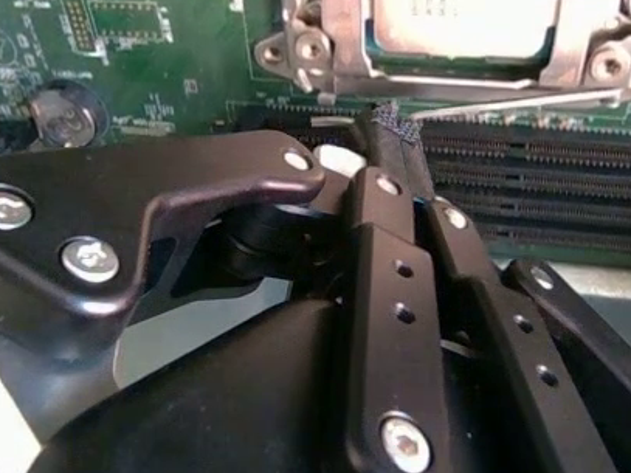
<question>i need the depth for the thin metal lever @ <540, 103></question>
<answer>The thin metal lever @ <540, 103> sits about 14.7 centimetres away.</answer>
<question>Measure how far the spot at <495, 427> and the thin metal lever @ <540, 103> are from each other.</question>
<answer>Around 9.2 centimetres.</answer>
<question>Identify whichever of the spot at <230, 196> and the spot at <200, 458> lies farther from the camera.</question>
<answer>The more distant is the spot at <230, 196>.</answer>
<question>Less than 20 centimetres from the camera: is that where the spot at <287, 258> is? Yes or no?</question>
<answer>Yes</answer>
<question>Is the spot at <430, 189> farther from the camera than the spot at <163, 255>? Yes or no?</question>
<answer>Yes</answer>
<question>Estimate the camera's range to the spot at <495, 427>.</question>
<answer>Its depth is about 8.2 centimetres.</answer>
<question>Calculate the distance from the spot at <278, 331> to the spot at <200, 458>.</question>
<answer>2.4 centimetres or so.</answer>
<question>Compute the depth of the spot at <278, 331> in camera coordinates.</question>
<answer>8.4 centimetres, roughly.</answer>
